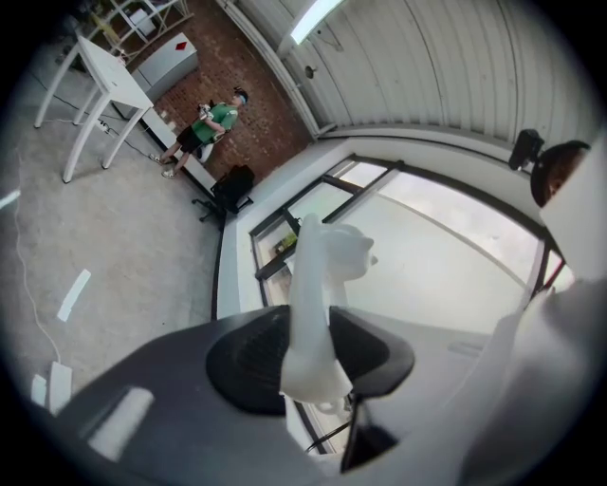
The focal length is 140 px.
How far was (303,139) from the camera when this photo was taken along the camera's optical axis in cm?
249.7

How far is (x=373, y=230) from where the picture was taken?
3.690 feet

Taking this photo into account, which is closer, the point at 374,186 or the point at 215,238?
the point at 374,186

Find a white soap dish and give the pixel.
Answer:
(319, 286)

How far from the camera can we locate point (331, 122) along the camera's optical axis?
7.185 ft

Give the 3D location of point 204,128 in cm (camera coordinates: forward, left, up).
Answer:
(127.7, 124.8, 131.8)

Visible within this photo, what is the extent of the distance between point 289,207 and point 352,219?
0.96 m

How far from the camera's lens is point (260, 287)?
126.6 centimetres

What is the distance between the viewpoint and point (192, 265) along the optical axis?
3.654 feet

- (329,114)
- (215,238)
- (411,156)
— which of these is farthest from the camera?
(329,114)

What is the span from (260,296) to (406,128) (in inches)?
85.64

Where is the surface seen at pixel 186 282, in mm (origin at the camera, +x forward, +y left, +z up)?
(946, 989, -378)

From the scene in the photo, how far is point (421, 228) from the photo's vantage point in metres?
0.91

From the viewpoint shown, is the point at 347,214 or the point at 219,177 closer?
the point at 347,214

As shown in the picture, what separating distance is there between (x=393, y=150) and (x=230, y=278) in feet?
6.93

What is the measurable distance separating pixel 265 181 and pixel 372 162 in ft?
5.91

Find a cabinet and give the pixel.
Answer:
[171,58]

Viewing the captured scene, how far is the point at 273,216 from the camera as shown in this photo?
6.481 feet

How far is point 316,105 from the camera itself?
2121 mm
